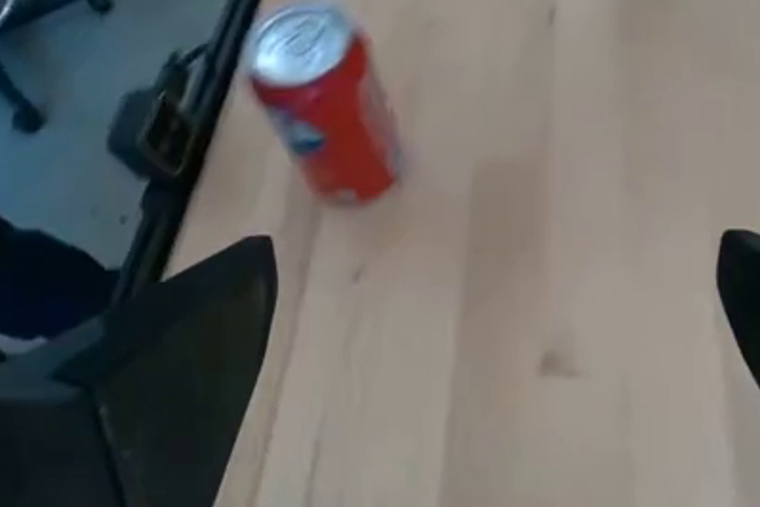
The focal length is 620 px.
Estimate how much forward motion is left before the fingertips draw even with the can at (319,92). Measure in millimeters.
About 195mm
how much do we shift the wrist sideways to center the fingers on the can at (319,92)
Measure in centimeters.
Left 6.8cm
